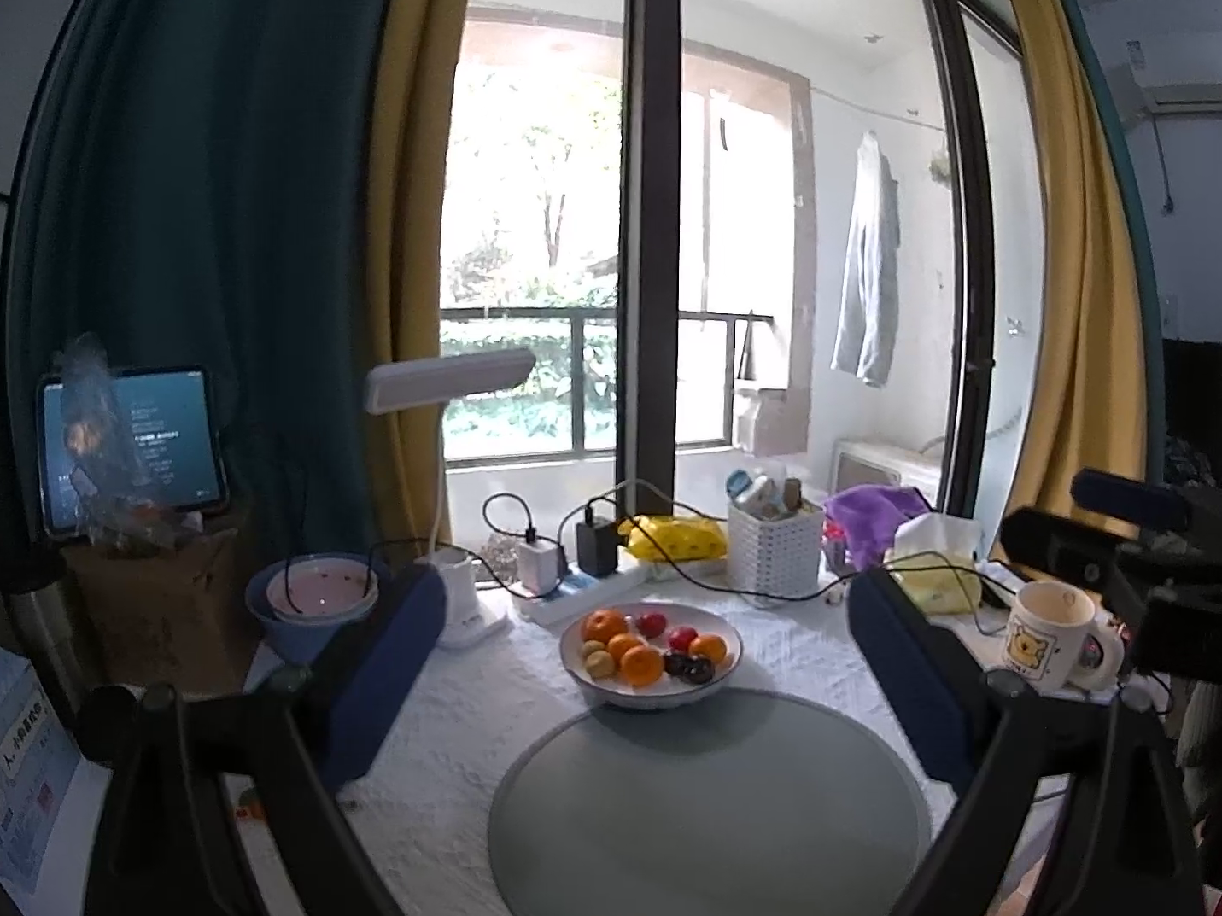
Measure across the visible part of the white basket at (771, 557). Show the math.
Actual size ≈ 11.6 cm
Edges: (727, 550), (820, 550)
Size in pixels = 820 − 727 = 93 px
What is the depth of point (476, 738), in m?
0.369
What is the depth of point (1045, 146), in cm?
87.3
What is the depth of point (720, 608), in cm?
60.7
